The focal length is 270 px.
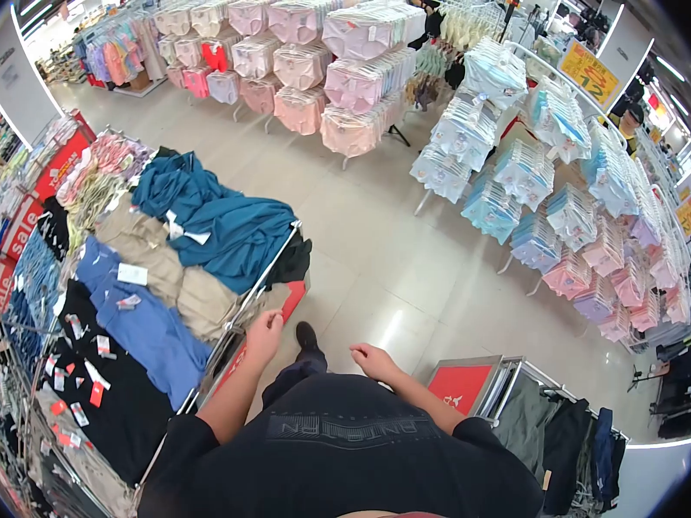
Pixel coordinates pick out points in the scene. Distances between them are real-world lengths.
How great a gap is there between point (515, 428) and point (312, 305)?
1342mm

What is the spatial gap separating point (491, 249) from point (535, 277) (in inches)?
19.19

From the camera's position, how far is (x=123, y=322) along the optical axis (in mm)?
638

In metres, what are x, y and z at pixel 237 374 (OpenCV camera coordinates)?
(-0.208, 0.225, 0.452)

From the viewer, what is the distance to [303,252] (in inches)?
33.71

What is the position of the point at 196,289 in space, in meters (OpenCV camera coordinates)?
(-0.466, 0.096, 0.737)

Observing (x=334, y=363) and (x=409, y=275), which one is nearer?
(x=334, y=363)

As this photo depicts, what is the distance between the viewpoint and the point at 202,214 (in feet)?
2.385

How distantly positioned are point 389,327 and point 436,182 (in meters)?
0.940

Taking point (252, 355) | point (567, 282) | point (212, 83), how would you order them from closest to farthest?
1. point (252, 355)
2. point (567, 282)
3. point (212, 83)

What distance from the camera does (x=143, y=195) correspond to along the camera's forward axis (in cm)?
72.8

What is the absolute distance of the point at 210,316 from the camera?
28.15 inches

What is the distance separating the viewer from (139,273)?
69.9 centimetres

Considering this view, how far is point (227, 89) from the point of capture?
68.53 inches

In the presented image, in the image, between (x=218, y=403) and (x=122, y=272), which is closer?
(x=218, y=403)

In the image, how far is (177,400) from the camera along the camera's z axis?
58.0cm

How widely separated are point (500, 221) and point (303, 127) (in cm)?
144.8

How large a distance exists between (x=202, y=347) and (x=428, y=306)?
4.567 ft

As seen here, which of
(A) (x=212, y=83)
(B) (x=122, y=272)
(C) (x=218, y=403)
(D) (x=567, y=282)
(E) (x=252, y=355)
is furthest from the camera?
(A) (x=212, y=83)

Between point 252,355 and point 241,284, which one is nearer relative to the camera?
point 252,355

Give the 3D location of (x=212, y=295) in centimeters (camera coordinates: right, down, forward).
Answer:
(-40.6, 11.2, 73.6)

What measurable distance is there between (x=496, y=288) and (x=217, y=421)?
1975 mm

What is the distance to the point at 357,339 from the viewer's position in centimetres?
156.2
